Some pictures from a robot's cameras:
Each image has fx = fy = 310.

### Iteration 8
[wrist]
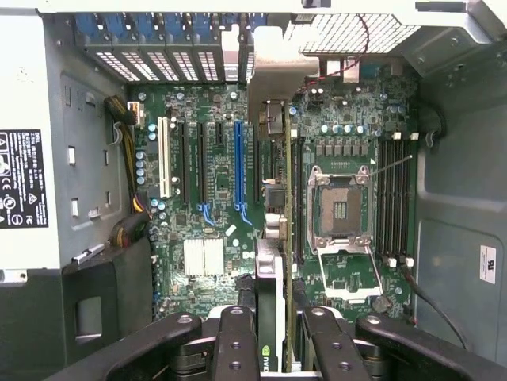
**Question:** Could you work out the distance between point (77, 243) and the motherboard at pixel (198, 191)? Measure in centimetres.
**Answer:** 14.2 cm.

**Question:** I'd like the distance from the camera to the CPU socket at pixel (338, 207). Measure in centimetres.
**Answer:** 35.9 cm.

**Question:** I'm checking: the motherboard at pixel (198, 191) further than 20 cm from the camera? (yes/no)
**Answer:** Yes.


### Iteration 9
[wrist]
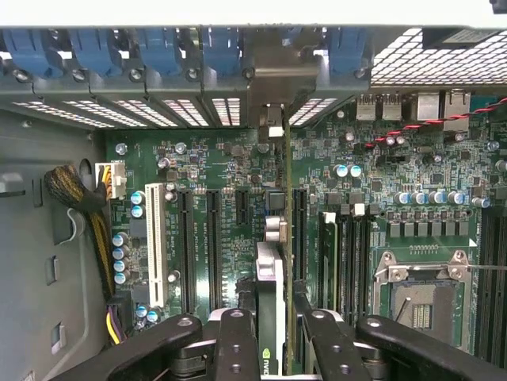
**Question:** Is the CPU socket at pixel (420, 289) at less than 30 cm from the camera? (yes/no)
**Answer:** Yes.

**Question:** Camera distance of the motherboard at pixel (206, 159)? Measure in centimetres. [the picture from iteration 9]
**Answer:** 22.2 cm.


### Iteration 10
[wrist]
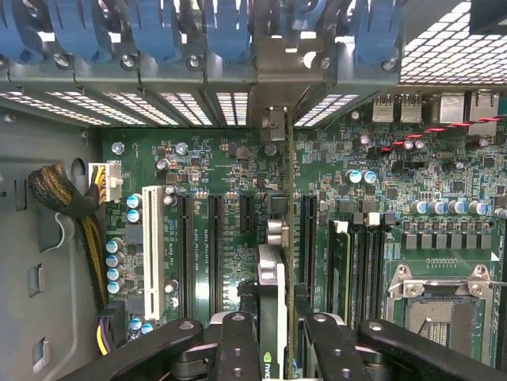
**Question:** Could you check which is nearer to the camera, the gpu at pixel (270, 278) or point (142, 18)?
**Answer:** Point (142, 18).

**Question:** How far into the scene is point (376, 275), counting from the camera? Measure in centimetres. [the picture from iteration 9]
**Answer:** 23.1 cm.

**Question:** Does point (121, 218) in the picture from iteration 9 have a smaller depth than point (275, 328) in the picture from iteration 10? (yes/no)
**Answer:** No.

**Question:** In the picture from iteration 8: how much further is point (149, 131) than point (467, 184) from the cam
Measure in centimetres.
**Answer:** 5.2 cm.

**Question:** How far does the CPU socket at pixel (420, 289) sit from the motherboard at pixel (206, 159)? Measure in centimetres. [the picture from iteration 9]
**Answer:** 18.6 cm.

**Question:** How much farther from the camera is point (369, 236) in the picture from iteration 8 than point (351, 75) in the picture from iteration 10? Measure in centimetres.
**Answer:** 26.6 cm.

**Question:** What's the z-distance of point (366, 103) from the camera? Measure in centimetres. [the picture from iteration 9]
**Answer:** 20.6 cm.

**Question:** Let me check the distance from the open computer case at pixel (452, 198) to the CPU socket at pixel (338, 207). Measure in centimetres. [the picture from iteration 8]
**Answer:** 11.2 cm.

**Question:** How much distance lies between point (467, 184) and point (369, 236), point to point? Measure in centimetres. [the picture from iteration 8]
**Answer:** 11.5 cm.

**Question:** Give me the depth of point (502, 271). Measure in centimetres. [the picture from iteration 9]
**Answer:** 23.2 cm.

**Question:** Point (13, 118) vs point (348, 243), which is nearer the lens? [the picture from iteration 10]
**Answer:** Point (13, 118).

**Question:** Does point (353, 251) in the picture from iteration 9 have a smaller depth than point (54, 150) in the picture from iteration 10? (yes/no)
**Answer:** No.

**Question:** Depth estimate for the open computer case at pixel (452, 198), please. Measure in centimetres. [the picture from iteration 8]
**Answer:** 30.8 cm.

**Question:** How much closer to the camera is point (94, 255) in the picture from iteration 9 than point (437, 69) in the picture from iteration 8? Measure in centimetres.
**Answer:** 6.9 cm.

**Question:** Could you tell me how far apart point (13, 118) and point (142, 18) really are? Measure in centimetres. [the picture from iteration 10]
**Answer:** 9.3 cm.

